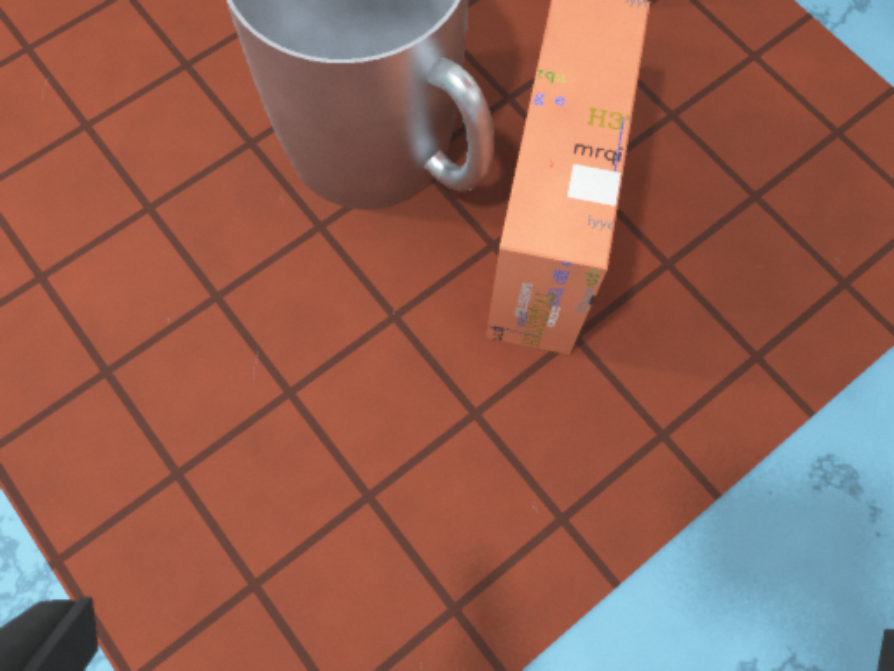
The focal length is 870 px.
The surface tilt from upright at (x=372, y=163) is 3 degrees.
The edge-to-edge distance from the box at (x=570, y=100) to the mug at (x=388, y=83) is 1.0 cm.
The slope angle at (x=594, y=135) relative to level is 0 degrees.
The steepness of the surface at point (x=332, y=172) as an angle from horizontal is 86 degrees.
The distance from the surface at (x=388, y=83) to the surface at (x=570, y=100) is 6.4 cm.
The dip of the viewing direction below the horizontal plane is 70 degrees.
